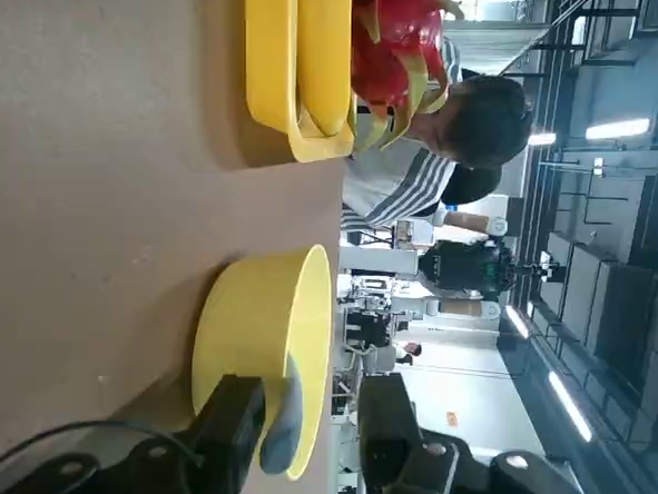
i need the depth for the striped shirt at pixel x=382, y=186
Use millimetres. Around 1063 mm
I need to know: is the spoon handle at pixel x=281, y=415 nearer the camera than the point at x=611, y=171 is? Yep
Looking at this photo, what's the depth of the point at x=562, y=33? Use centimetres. Around 606.4 cm
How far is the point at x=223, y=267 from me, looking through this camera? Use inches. Around 8.9 in
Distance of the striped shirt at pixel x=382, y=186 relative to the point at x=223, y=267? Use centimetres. Around 87.3 cm
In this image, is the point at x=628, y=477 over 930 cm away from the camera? Nope
